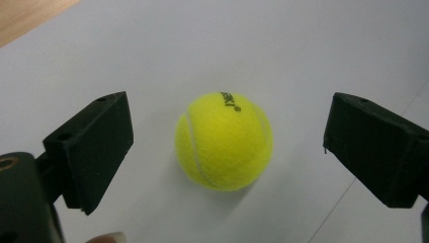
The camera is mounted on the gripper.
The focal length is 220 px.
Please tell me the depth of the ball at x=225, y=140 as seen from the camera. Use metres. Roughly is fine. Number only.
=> 0.12
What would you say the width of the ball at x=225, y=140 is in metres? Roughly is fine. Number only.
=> 0.06
